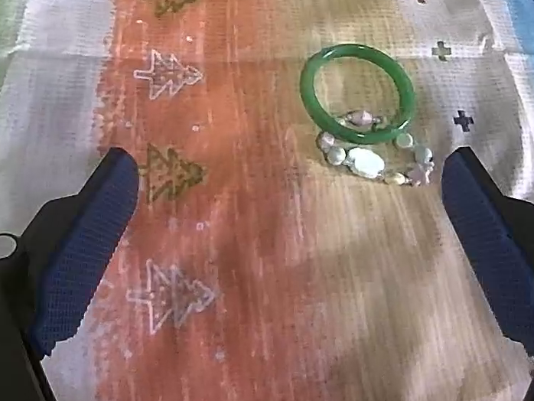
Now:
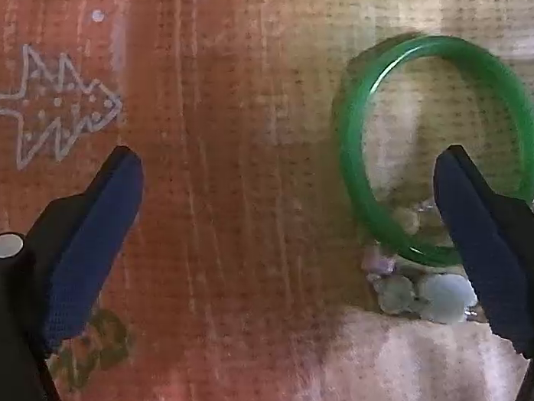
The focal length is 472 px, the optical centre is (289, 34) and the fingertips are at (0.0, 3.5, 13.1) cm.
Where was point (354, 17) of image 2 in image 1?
[309, 38]
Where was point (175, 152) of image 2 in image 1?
[229, 93]
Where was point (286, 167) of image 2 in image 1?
[280, 100]
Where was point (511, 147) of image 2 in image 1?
[397, 98]
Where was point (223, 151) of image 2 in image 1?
[250, 93]
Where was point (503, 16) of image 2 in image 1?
[390, 37]
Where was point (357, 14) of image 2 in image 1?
[311, 37]
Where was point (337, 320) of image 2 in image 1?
[306, 166]
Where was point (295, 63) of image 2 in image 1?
[283, 58]
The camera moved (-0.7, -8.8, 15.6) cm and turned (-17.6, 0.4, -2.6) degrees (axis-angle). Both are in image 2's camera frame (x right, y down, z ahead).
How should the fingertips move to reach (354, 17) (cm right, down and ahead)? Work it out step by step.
In image 1: (309, 38)
Lens distortion: small
Without the rotation = (309, 38) rotated by (17.6, -0.4, 2.6) degrees = (310, -110)
Disparity in y = -110 - 17 = -127 px
Pixels from centre = -110 - 34 = -144 px
Depth = (focal length · move down - pixels from centre · move ahead) / disparity = (472 · (-8.8) - (-144) · 15.6) / (-127) = (-4153.6 - (-2246.4)) / (-127) = -1907.2 / (-127) = 15.0 cm
Right of the camera = (x - centre x) · depth / focal length = (354 - 289) · 15.0 / 472 = 2.1 cm
Down from the camera = (y - centre y) · depth / focal length = (17 - 34) · 15.0 / 472 = -0.5 cm
Offset = (right, down, depth) - fingertips = (2.1, -0.5, 15.0) - (0.0, 3.5, 13.1) = (2.1, -4.0, 1.9) cm
Between the fingers? no
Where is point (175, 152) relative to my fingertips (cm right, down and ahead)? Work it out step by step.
In image 1: (229, 93)
Lens distortion: small
Without the rotation = (229, 93) rotated by (17.6, -0.4, 2.6) degrees = (226, -56)
Disparity in y = -56 - 152 = -208 px
Pixels from centre = -56 - 34 = -90 px
Depth = (focal length · move down - pixels from centre · move ahead) / disparity = (472 · (-8.8) - (-90) · 15.6) / (-208) = (-4153.6 - (-1404)) / (-208) = -2749.6 / (-208) = 13.2 cm
Right of the camera ≈ -3.3 cm
Down from the camera ≈ 3.4 cm
Offset = (right, down, depth) - fingertips = (-3.3, 3.4, 13.2) - (0.0, 3.5, 13.1) = (-3.3, -0.1, 0.1) cm
Between the fingers? maybe
